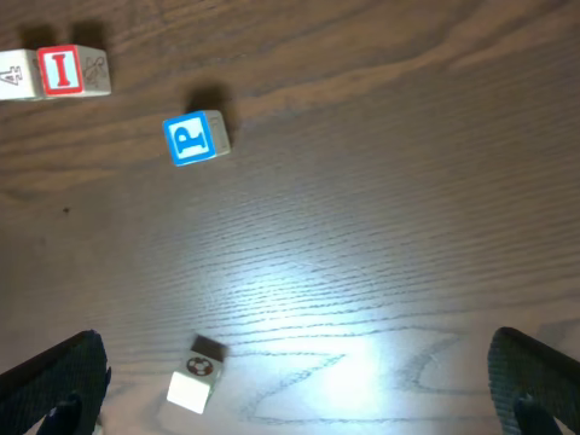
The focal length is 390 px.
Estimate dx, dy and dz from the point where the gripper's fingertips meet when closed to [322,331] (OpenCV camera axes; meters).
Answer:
(0.024, 0.053, 0.206)

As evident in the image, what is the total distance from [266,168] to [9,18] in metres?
0.22

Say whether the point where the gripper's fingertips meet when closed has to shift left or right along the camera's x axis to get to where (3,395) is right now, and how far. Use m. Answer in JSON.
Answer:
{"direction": "left", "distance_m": 0.048}

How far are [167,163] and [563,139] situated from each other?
26.2 cm

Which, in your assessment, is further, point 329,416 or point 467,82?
point 329,416

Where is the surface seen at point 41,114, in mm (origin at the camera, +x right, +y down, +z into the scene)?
(-190, -79, 297)

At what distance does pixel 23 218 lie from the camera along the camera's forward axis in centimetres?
32.5

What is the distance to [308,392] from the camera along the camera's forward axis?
31.8cm

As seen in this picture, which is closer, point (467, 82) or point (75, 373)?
point (75, 373)

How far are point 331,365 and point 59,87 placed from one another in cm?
27.7

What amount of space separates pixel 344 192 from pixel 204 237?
0.365 ft

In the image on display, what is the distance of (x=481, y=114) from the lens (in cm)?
24.0

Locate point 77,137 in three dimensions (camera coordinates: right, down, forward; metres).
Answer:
(-0.161, -0.061, 0.296)

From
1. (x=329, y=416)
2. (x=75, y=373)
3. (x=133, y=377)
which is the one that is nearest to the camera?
(x=75, y=373)

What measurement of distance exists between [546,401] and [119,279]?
1.030 feet

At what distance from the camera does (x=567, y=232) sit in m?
0.25

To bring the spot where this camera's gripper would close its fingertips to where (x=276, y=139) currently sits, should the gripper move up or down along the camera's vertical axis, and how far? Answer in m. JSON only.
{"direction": "up", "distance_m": 0.088}

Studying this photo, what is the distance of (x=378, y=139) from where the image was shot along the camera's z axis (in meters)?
0.26

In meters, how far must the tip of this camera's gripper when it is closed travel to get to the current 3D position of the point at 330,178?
0.19

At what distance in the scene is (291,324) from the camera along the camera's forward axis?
0.30 meters

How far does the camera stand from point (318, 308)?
29.6 cm

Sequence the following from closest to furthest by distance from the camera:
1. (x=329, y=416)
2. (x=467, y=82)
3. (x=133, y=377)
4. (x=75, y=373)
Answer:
(x=75, y=373)
(x=467, y=82)
(x=329, y=416)
(x=133, y=377)

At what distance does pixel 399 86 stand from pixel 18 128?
287 millimetres

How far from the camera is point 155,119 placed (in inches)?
11.08

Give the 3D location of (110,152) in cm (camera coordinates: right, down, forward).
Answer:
(-13.5, -4.9, 29.5)

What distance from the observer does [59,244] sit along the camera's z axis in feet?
1.07

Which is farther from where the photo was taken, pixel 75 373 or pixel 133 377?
pixel 133 377
